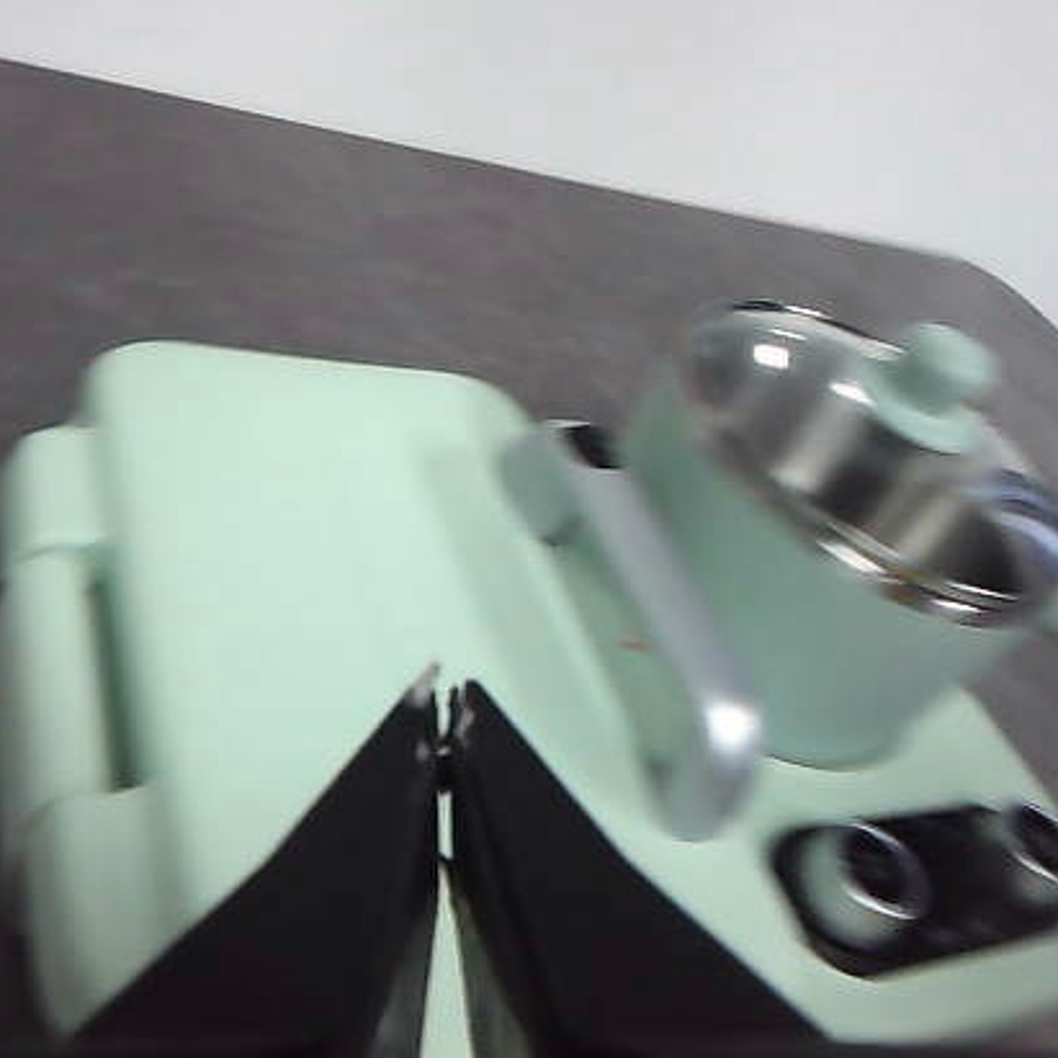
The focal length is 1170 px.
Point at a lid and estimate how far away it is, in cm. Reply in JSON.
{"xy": [863, 438], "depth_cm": 40.4}
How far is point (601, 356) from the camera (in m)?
0.694
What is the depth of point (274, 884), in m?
0.083
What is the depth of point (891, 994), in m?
0.345
